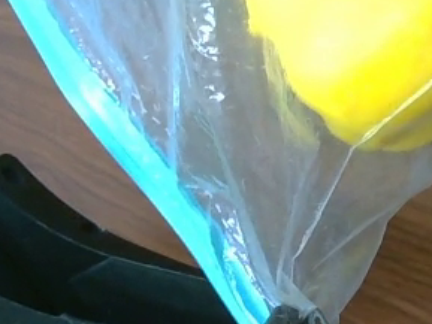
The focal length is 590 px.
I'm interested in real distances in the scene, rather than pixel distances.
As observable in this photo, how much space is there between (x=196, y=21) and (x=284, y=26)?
1.59 inches

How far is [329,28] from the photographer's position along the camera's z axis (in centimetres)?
16.1

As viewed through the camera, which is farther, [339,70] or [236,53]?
[236,53]

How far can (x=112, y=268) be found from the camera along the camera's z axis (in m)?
0.19

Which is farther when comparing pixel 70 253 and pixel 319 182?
pixel 70 253

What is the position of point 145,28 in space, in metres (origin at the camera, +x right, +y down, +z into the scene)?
(-0.023, -0.044, 0.212)

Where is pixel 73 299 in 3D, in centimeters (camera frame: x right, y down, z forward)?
(-4.7, 4.6, 19.9)

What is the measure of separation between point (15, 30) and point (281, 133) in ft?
1.19

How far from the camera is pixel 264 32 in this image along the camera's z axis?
0.589 ft

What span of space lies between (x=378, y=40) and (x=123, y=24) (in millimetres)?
98

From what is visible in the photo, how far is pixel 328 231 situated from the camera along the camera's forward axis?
0.515 ft

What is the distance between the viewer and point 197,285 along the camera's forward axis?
18.4 centimetres

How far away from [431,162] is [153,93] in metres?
0.09

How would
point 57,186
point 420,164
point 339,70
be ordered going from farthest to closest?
point 57,186 > point 420,164 > point 339,70

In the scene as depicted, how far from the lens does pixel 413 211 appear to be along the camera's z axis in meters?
0.22

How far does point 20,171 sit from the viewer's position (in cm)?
21.5

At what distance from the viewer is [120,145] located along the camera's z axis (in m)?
0.20

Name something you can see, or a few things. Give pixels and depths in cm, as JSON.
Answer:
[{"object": "yellow pepper", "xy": [413, 1], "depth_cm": 15.1}]
